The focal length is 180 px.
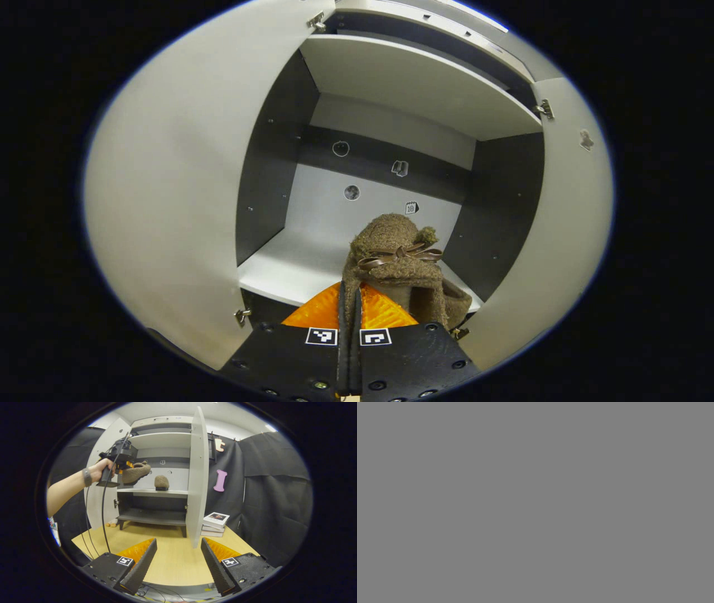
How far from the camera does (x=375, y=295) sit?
0.113 m

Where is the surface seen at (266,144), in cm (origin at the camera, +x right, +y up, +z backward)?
(-14.6, 11.2, -25.7)

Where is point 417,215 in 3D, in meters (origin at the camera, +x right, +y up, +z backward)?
(0.179, -0.035, -0.495)

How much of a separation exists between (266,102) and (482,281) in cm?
56.1

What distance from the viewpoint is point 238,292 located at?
225 mm

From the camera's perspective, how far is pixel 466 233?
16.56 inches

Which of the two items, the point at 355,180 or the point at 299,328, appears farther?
the point at 355,180

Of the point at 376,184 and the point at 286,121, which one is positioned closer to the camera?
the point at 286,121

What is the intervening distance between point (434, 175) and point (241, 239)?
1.622 ft

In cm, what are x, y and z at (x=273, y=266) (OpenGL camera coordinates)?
(-14.9, -13.1, -28.3)

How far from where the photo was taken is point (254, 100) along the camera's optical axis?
15.9 centimetres

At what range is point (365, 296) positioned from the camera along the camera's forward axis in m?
0.110

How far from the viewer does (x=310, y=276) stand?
0.953 feet

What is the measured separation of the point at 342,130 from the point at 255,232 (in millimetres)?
350

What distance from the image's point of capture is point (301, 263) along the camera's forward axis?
0.334m

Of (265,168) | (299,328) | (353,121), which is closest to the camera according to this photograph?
(299,328)

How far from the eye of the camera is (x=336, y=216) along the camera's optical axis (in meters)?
0.496

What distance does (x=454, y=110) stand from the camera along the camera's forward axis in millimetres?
334

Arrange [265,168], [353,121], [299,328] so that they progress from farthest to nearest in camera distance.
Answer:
1. [353,121]
2. [265,168]
3. [299,328]

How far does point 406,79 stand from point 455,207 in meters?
0.427

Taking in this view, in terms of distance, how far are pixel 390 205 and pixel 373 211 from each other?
0.052 metres

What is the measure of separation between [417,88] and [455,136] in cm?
22.6
